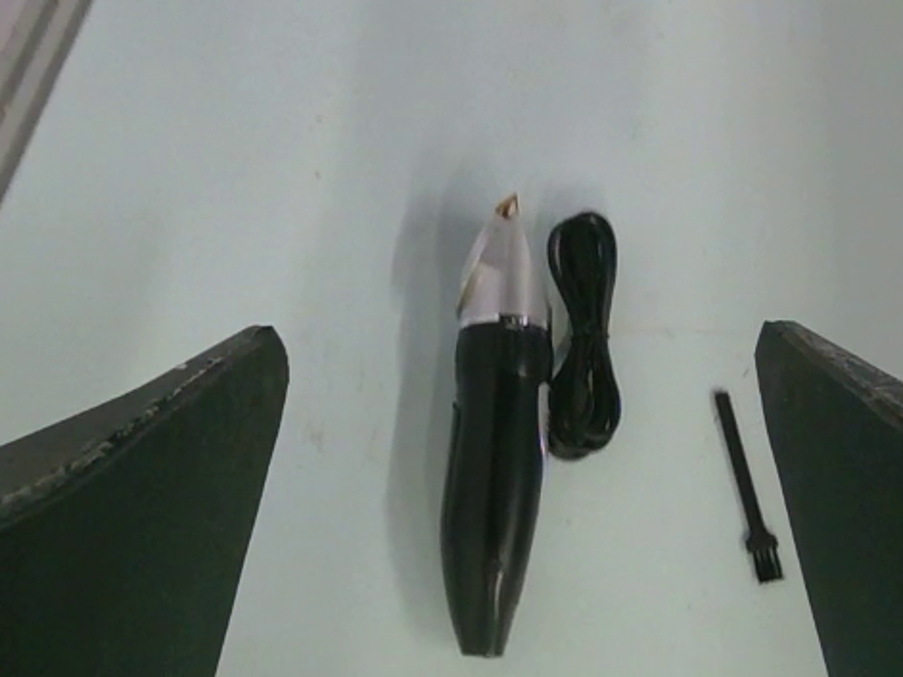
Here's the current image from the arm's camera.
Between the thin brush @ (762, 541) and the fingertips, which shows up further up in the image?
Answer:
the fingertips
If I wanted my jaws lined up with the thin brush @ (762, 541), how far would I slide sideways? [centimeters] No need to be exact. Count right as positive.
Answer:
10
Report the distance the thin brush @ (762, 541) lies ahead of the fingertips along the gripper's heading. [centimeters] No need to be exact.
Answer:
4
